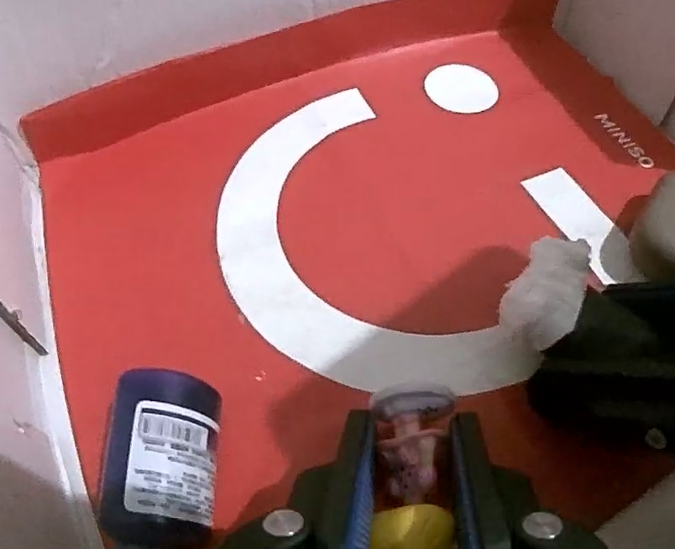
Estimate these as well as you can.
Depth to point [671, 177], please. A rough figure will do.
Approx. 16 cm
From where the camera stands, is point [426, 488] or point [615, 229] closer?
Point [426, 488]
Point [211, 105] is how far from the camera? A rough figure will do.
Approx. 21 cm
